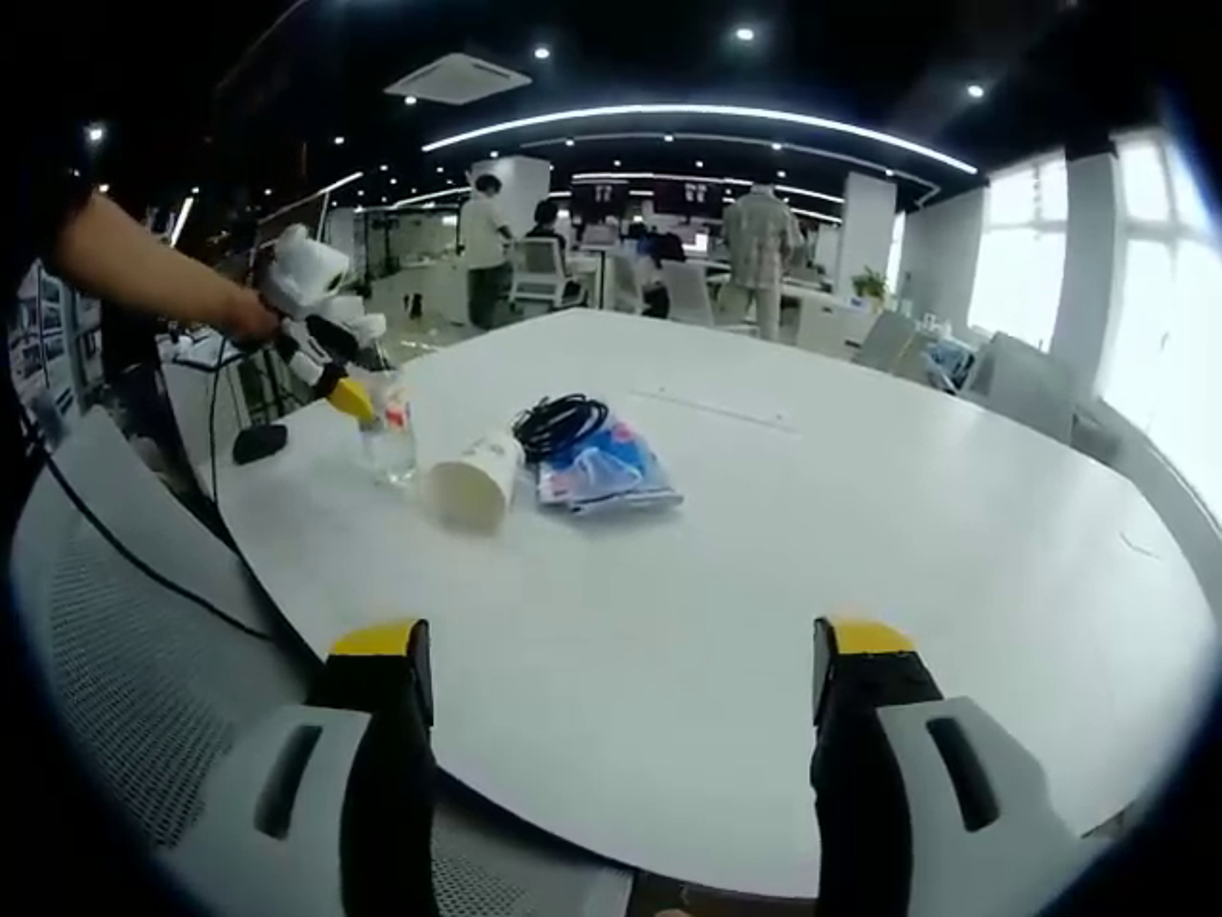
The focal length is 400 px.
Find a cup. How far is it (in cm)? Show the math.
Position in the image: (472, 480)
Edges: (462, 453), (500, 524)
Span in the image = √((500 − 462)² + (524 − 453)²) = 81 px
True span ≈ 6.9 cm
Distance = focal length × true span ÷ span in the image = 400 × 6.9 ÷ 81 = 34.1 cm
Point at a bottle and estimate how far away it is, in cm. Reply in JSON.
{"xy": [390, 436], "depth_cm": 34.8}
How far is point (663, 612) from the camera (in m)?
0.278
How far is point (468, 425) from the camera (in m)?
0.512
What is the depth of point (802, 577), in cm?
31.0
